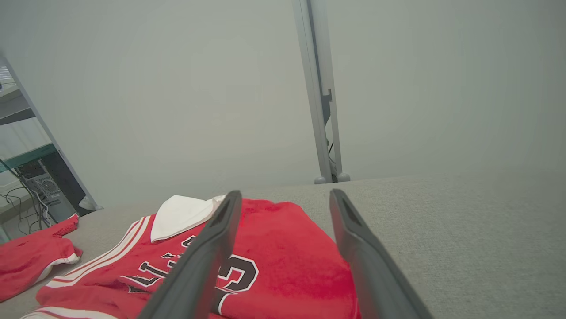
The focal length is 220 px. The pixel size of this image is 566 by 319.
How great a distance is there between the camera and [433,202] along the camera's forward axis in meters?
0.30

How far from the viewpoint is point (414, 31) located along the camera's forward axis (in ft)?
1.63

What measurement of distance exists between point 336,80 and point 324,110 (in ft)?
0.27

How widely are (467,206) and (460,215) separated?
2.6 centimetres

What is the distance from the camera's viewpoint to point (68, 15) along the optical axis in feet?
1.91

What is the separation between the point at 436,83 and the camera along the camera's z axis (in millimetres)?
534

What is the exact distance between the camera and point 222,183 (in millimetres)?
759

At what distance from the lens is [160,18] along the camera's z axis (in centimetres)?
56.4

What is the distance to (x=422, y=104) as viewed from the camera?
56.0 cm

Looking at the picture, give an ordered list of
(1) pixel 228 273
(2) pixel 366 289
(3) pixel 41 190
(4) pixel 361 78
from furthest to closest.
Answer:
(3) pixel 41 190 > (4) pixel 361 78 > (1) pixel 228 273 > (2) pixel 366 289

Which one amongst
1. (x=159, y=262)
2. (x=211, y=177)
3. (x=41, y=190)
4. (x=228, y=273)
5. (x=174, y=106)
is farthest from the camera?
(x=41, y=190)

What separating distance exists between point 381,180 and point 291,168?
0.34 meters

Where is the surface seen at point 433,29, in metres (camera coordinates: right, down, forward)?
(0.347, -0.341, 0.488)

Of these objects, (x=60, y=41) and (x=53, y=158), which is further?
(x=53, y=158)

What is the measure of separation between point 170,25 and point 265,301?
69.9 centimetres

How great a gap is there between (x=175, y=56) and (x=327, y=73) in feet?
1.39

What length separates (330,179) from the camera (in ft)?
2.31

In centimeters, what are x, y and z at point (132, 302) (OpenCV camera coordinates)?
(-14.5, 12.2, 20.6)

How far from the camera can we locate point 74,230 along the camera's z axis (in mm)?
458

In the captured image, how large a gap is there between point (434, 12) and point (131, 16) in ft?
2.51

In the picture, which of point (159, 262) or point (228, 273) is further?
point (159, 262)

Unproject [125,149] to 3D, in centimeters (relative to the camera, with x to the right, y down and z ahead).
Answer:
(-55.2, -9.5, 75.3)
